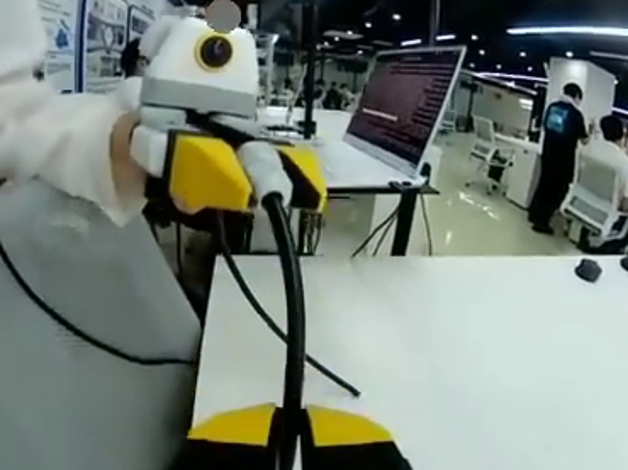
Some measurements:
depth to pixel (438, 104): 53.5 cm
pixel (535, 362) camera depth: 39.7 cm
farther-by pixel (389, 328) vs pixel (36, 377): 28.2 cm
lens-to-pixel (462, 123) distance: 527.8 cm
